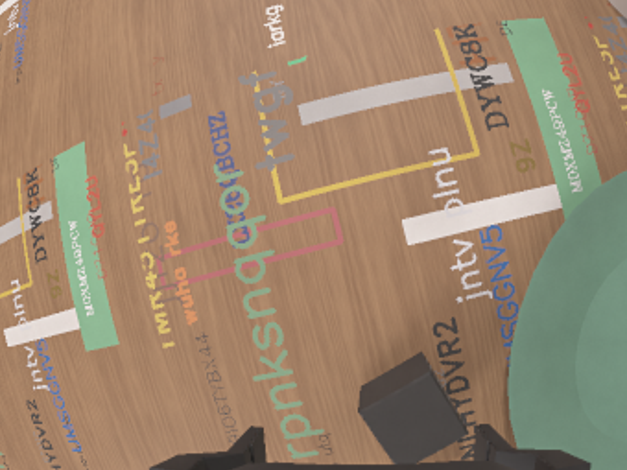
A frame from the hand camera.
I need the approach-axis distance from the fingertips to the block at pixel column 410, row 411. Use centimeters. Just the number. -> 3.6
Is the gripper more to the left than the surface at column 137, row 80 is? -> No.
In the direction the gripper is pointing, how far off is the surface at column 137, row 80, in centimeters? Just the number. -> 7.2
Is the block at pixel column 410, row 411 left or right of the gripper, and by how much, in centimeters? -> 1.8 right
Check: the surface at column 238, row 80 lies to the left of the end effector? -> Yes.
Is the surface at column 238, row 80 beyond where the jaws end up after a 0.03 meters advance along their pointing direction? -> Yes.
